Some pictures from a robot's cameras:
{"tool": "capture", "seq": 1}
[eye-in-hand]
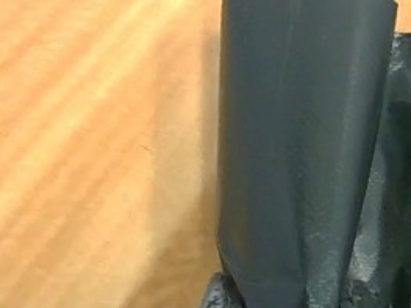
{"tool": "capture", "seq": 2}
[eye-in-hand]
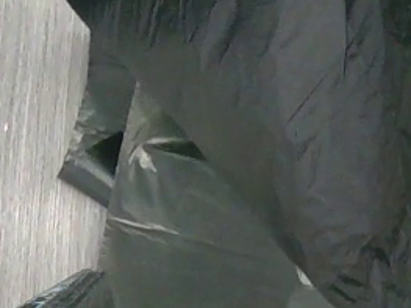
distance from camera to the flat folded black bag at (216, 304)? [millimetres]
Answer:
Somewhere near 355mm.
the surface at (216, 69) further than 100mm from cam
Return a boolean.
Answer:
True
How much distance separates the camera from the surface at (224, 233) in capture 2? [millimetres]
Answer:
About 363mm from the camera.
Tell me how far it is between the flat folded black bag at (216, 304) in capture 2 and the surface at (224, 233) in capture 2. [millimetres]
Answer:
roughly 41mm
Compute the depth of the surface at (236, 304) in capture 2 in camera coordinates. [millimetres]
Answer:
The camera is 354mm from the surface at (236, 304) in capture 2.
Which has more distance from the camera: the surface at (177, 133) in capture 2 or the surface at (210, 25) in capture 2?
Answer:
Farther: the surface at (177, 133) in capture 2
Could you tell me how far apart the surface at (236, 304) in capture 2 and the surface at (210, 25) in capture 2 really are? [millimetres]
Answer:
I'd say 189mm.
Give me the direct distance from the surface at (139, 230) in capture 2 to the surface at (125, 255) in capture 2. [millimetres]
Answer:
17mm
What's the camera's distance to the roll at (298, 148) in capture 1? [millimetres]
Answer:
Its depth is about 130mm.
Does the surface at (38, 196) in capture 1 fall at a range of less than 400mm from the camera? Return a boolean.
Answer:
True
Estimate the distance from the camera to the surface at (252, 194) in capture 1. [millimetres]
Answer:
It's about 131mm away.
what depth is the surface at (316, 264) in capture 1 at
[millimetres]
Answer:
Around 119mm.
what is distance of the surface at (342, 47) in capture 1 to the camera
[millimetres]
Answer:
Its depth is about 138mm.
